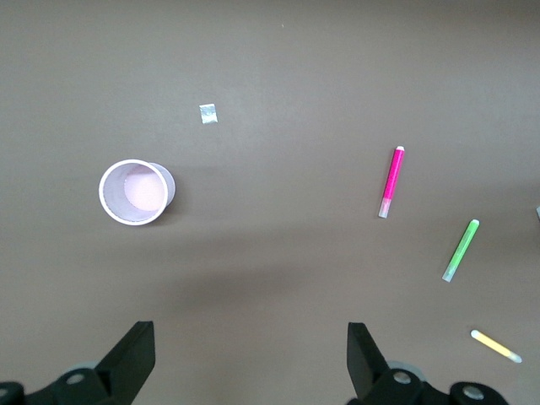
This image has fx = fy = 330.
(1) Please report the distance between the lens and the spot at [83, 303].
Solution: 54.2 centimetres
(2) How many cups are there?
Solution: One.
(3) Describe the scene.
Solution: A pale cup sits on a plain grey-brown surface, with a small piece of light tape or paper near it. Pink, green and yellow markers are scattered on the right, and a bit of something else shows at the right edge. Two black gripper parts reach in from the bottom.
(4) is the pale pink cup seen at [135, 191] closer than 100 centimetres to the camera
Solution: Yep
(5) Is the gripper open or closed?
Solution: It's open.
